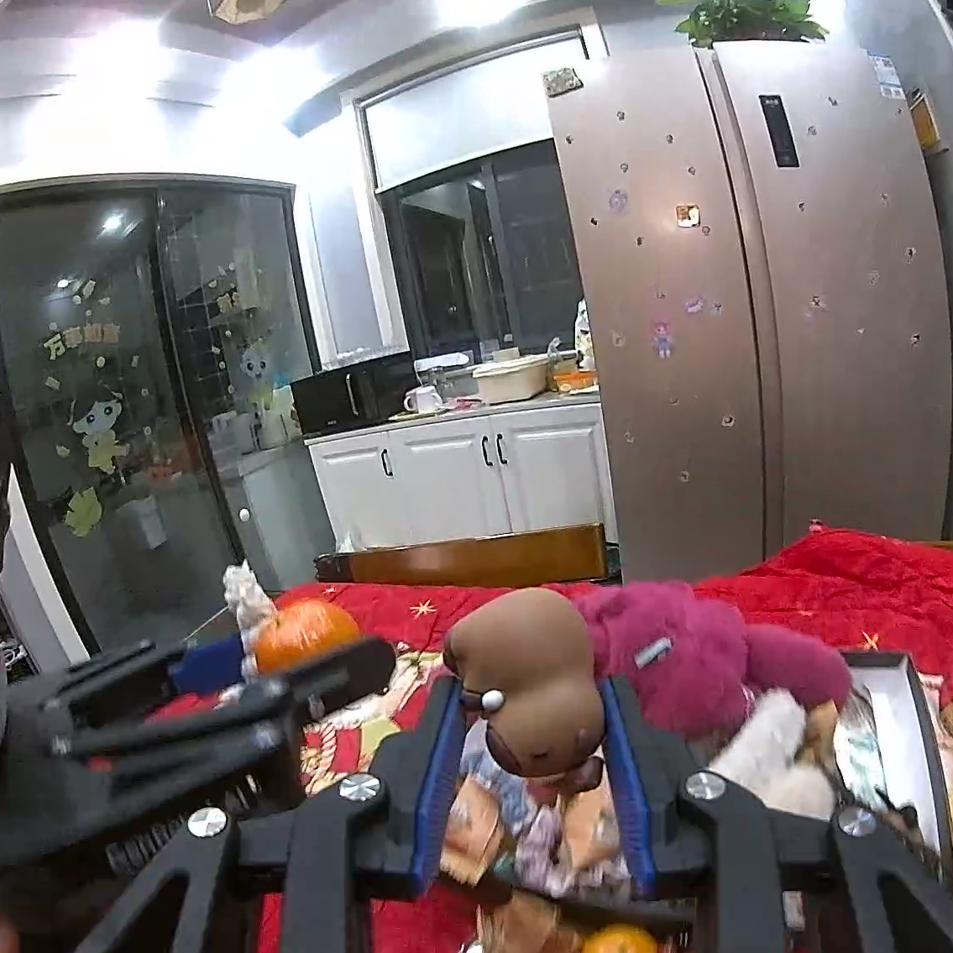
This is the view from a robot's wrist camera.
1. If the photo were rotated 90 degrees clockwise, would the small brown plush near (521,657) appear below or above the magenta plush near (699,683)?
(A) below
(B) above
(B)
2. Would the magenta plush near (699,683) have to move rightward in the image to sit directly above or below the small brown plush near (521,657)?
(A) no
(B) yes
(A)
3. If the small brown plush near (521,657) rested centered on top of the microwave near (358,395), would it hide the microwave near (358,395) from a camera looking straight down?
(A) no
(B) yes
(A)
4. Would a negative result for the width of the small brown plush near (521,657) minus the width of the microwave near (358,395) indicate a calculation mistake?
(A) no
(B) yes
(A)
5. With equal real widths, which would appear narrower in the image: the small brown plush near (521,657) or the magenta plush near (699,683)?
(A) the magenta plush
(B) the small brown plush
(A)
